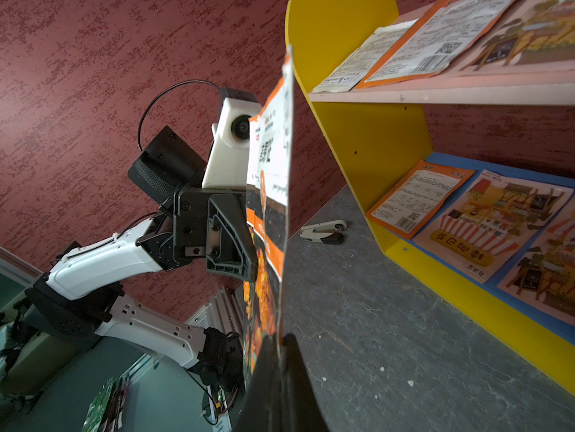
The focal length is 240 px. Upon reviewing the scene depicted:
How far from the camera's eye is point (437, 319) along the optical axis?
46.2 cm

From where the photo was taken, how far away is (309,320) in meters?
0.60

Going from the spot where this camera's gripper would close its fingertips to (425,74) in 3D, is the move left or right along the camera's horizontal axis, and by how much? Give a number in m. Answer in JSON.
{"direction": "right", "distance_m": 0.125}

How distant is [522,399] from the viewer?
1.141 feet

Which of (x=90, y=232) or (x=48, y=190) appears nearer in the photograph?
(x=48, y=190)

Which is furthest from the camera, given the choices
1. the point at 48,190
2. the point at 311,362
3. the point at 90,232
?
the point at 90,232

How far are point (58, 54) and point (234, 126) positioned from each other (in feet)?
2.03

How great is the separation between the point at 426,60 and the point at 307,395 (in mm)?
277

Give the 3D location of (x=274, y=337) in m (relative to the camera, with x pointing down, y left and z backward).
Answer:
(0.042, 0.005, -0.091)

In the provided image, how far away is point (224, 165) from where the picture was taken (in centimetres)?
20.7

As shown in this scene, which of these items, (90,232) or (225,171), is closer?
(225,171)

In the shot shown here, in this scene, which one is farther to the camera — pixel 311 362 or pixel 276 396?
pixel 311 362

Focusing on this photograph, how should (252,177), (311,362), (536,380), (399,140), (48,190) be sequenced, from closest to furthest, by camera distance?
(252,177)
(536,380)
(399,140)
(311,362)
(48,190)

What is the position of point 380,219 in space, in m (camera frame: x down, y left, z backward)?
(0.007, -0.184, -0.490)

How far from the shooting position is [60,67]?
511 mm

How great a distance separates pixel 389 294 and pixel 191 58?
721 mm

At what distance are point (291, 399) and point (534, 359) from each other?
480mm

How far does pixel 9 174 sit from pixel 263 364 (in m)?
0.79

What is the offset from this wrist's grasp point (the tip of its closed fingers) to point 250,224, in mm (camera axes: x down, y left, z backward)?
(-44, 20, -56)

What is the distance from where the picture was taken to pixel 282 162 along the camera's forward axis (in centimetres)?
9.9

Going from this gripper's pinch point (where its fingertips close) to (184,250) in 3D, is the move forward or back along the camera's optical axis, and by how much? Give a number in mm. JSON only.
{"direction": "forward", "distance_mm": 129}

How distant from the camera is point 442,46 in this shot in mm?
232

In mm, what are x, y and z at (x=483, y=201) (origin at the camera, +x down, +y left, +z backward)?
(-22, -315, -402)

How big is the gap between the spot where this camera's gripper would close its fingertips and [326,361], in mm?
487

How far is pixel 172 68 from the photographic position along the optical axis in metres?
0.60

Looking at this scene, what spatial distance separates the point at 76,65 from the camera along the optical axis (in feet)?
1.71

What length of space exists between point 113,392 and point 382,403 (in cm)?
80.6
